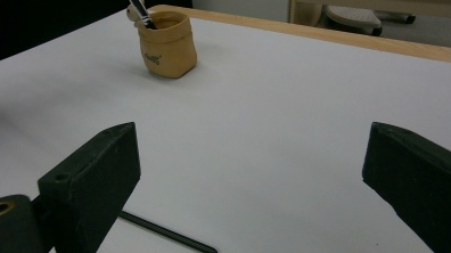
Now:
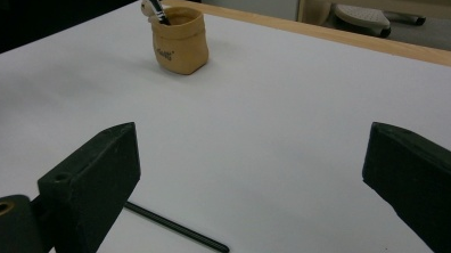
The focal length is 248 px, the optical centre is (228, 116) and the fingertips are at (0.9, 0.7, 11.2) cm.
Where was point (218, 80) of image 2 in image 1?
[207, 82]
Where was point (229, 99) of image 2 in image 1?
[219, 101]
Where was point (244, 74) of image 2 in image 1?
[233, 76]
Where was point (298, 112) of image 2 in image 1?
[290, 112]
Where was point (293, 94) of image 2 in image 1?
[284, 93]
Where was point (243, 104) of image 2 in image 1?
[233, 105]
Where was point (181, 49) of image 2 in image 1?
[168, 53]
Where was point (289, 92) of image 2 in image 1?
[280, 92]
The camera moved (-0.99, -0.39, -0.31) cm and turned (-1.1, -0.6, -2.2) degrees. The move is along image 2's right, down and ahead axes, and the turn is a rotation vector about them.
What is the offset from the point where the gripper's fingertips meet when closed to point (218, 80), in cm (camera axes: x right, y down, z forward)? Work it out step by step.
In image 1: (207, 82)
Lens distortion: small
Without the rotation = (207, 82) rotated by (1.1, 0.6, 2.2) degrees = (211, 76)
Parallax in x = 211 - 218 = -7 px, too small to triangulate
Estimated depth ~ 35.8 cm
Right of the camera = (x - centre x) * depth / focal length = (218 - 228) * 35.8 / 248 = -1.4 cm
Down from the camera = (y - centre y) * depth / focal length = (80 - 116) * 35.8 / 248 = -5.2 cm
From the fingertips = (right, down, depth) - fingertips = (-1.4, -5.2, 35.8) - (0.9, 0.7, 11.2) = (-2.3, -5.9, 24.6) cm
Would the fingertips close on that exact spot? no
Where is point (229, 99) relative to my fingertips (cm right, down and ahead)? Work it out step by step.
In image 1: (219, 101)
Lens distortion: small
Without the rotation = (219, 101) rotated by (1.1, 0.6, 2.2) degrees = (222, 96)
Parallax in x = 222 - 229 = -7 px, too small to triangulate
Estimated depth ~ 32.3 cm
Right of the camera = (x - centre x) * depth / focal length = (229 - 228) * 32.3 / 248 = 0.1 cm
Down from the camera = (y - centre y) * depth / focal length = (99 - 116) * 32.3 / 248 = -2.2 cm
From the fingertips = (right, down, depth) - fingertips = (0.1, -2.2, 32.3) - (0.9, 0.7, 11.2) = (-0.8, -2.9, 21.1) cm
Would the fingertips close on that exact spot? no
